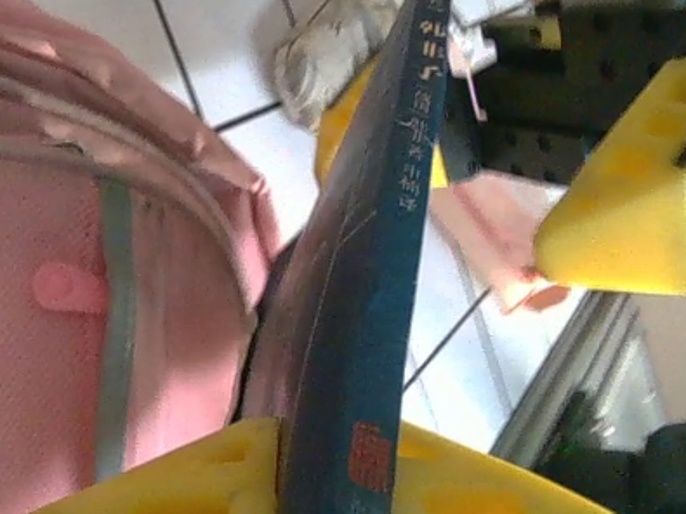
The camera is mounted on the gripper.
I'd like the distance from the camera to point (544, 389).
Around 62.2 cm

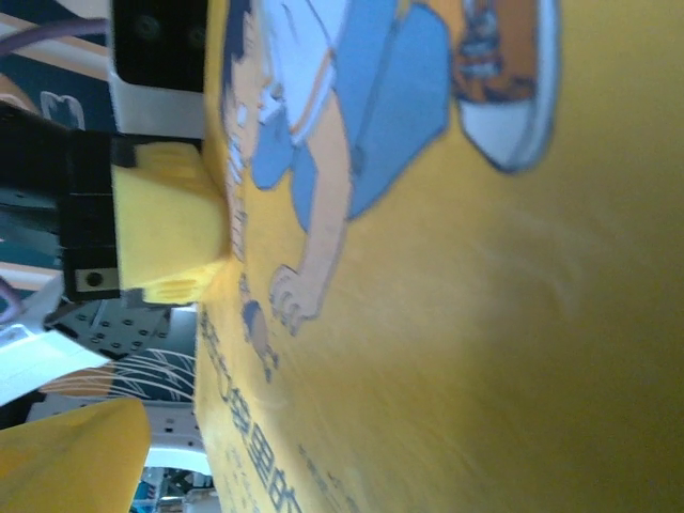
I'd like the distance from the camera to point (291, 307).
Around 8.2 cm

